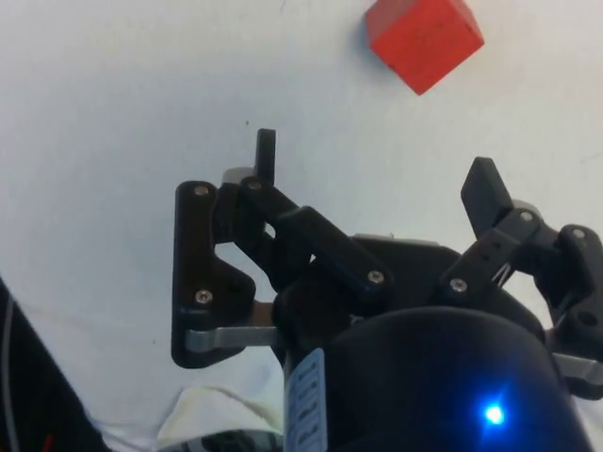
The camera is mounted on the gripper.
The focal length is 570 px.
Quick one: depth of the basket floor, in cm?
I don't see any basket floor in this image.
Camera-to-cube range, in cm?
Roughly 33.6 cm.
